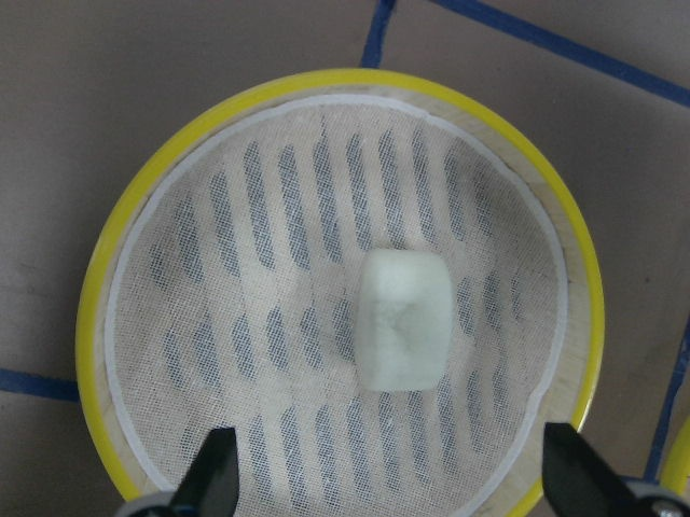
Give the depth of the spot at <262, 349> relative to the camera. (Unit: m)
About 0.231 metres
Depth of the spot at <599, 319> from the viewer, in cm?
About 22.8 centimetres
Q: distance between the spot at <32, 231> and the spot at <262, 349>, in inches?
About 4.7 inches
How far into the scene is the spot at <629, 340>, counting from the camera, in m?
About 0.305 metres
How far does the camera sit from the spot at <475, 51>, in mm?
About 267 millimetres
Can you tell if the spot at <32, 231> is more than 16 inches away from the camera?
No
